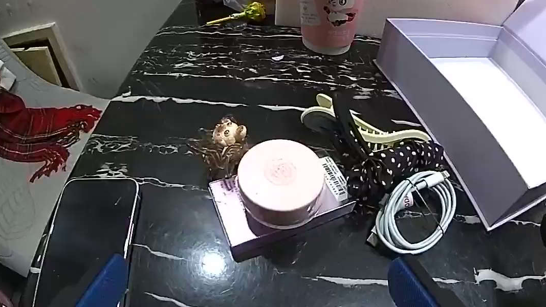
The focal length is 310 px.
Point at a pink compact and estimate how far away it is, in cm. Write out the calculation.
Location: (280, 174)
Edge pixels: (280, 139), (280, 228)
Size in the image = 228 - 139 = 89 px
Actual size ≈ 5.3 cm
Distance from the camera = focal length * actual size / size in the image = 310 * 5.3 / 89 = 18.5 cm
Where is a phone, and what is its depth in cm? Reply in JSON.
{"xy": [81, 288], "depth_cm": 8.0}
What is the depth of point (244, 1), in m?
0.38
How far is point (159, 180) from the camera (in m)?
0.23
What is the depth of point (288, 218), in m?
0.17
